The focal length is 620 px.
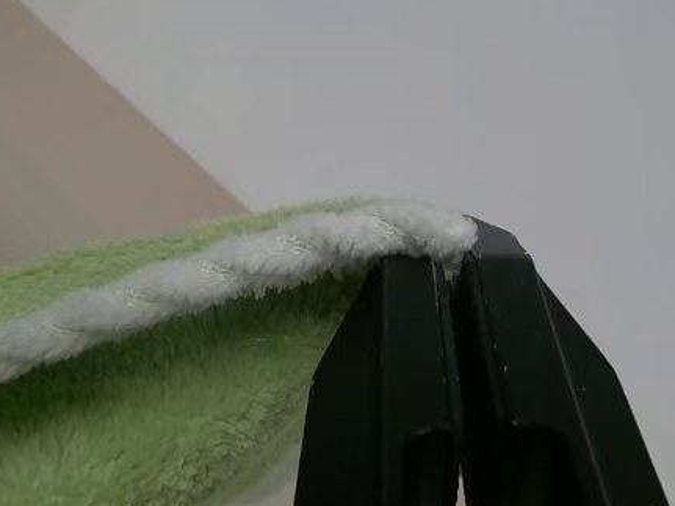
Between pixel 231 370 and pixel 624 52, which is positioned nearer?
pixel 231 370

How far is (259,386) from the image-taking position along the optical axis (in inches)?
3.67

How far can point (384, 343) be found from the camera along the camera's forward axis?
0.069m

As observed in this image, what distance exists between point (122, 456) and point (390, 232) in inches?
2.02

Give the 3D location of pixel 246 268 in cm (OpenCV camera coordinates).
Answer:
(-1.1, 0.2, 8.0)

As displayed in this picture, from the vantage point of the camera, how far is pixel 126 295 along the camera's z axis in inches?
3.15

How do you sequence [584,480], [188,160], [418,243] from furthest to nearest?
[188,160] > [418,243] > [584,480]

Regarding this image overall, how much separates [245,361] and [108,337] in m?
0.020

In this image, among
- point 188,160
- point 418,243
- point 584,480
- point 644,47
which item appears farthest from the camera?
point 188,160

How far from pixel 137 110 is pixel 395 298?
681 mm

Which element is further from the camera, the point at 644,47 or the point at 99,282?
the point at 644,47

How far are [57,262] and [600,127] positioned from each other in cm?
48.5

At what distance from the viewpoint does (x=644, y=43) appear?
45.6cm

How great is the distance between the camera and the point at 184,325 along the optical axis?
0.307ft

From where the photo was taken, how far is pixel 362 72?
22.30 inches

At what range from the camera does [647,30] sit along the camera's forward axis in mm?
452

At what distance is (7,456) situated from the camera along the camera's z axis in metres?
0.096

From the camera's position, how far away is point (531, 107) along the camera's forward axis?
51.0cm

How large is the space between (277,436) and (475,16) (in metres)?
0.484

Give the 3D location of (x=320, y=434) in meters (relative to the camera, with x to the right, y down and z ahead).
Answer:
(-0.002, 0.019, 0.065)

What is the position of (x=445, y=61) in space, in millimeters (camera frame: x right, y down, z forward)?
(95, -168, 529)

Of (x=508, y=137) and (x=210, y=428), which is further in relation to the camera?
(x=508, y=137)

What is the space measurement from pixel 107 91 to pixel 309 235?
69.7 cm
